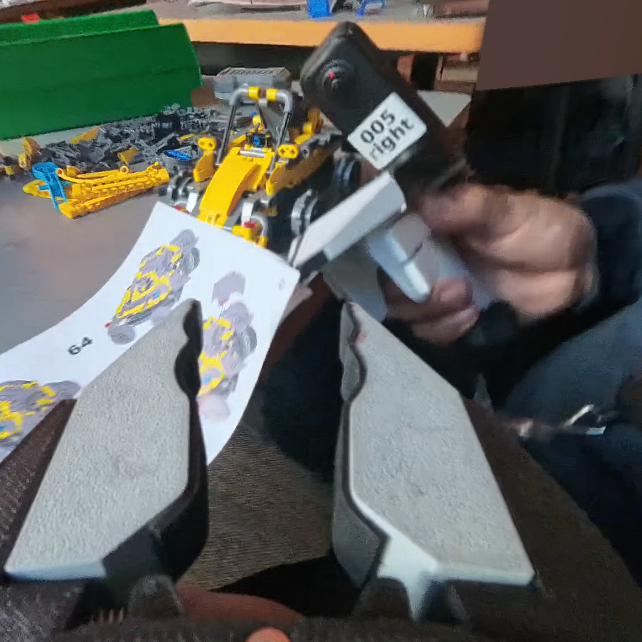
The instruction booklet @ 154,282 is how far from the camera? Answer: 27.4 centimetres from the camera.
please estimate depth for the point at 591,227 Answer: Close to 26.8 centimetres.
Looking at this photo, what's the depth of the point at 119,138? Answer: The camera is 51.5 centimetres from the point at 119,138.
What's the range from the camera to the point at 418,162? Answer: It's about 21.5 centimetres away.
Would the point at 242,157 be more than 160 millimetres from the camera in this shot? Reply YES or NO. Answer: YES.
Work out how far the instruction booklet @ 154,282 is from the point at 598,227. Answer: Roughly 26.6 centimetres.
